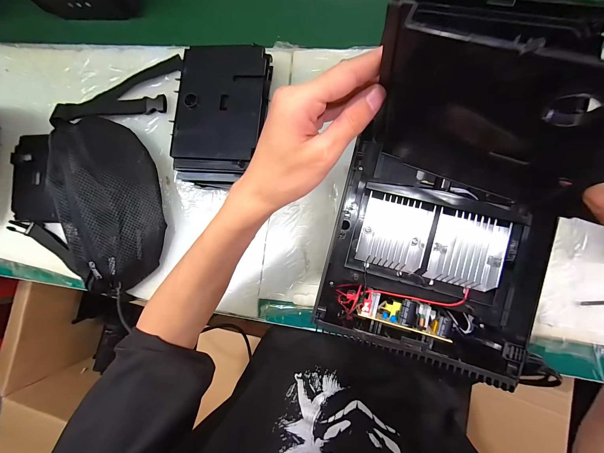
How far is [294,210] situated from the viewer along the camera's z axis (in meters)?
0.405

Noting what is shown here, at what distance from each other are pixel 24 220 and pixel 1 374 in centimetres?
81.8

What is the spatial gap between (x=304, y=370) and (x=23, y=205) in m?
0.564

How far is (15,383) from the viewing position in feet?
2.886

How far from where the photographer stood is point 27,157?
1.538 feet

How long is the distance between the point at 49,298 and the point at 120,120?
83.9 centimetres

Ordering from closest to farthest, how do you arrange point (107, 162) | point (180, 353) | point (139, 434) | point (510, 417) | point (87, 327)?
point (139, 434)
point (180, 353)
point (107, 162)
point (510, 417)
point (87, 327)

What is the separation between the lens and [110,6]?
0.452 metres

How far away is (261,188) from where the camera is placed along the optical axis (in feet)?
0.640

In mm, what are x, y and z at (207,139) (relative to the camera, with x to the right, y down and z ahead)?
(-135, -123, 376)

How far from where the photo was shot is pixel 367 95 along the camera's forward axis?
175 mm

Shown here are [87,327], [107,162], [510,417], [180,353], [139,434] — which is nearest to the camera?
[139,434]

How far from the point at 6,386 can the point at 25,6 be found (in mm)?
1100

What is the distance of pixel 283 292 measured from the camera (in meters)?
0.406

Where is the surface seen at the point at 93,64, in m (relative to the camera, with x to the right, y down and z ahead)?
(-0.372, -0.290, 0.471)

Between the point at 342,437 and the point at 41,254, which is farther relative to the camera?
the point at 41,254

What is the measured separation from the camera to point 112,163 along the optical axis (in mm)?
400

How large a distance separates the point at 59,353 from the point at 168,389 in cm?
112.0

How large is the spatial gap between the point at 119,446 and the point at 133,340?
10.0cm

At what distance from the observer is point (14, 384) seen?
2.878 feet

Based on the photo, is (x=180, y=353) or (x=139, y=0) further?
(x=139, y=0)

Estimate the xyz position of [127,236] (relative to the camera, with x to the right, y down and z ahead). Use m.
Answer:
(-0.267, 0.014, 0.404)

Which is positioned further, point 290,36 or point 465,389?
point 465,389
